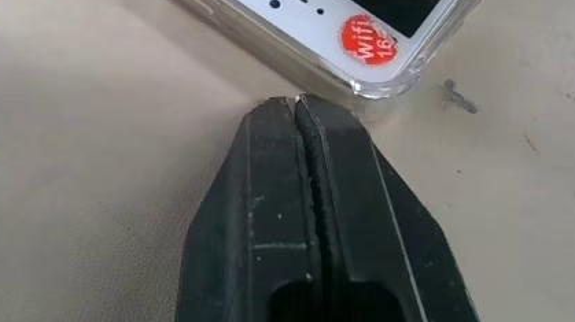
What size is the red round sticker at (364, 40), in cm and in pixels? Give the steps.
Actual size ≈ 1.1 cm
Edge pixels: (345, 22), (387, 62)
Size in pixels = sqrt((387 - 345)^2 + (62 - 22)^2) = 58 px
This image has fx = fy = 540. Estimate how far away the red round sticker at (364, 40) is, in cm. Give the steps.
Depth = focal length * actual size / size in pixels = 540 * 1.1 / 58 = 10.2 cm
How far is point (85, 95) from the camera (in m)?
0.099
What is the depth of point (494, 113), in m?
0.121
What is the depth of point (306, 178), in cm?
7.6
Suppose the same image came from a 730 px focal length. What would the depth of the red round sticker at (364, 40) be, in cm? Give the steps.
Depth = focal length * actual size / size in pixels = 730 * 1.1 / 58 = 13.8 cm
